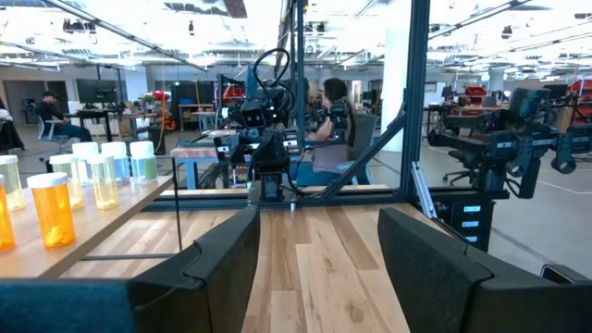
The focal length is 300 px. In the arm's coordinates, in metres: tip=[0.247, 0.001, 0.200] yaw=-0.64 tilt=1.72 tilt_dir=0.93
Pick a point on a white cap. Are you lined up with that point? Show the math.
White cap: at (43, 180)
Where the gripper would land if lowered vertically: below the picture
Gap right in the picture ≈ -0.221 m
Gap up in the picture ≈ 0.133 m
Picture right, in the arm's axes = (cos(yaw), sin(yaw)) = (cos(-0.64), sin(-0.64)) = (0.802, -0.597)
Picture up, in the arm's axes = (-sin(yaw), cos(yaw)) = (0.597, 0.802)
Move = gap right * picture right + gap up * picture up = -0.221 * (0.802, -0.597) + 0.133 * (0.597, 0.802) = (-0.098, 0.239) m
Target = tip + move = (0.247, 0.001) + (-0.098, 0.239) = (0.149, 0.240) m
Length of the move = sqrt((-0.098)^2 + 0.239^2) = 0.258 m
Lined up (within 0.02 m)? 0.258 >= 0.02, so no
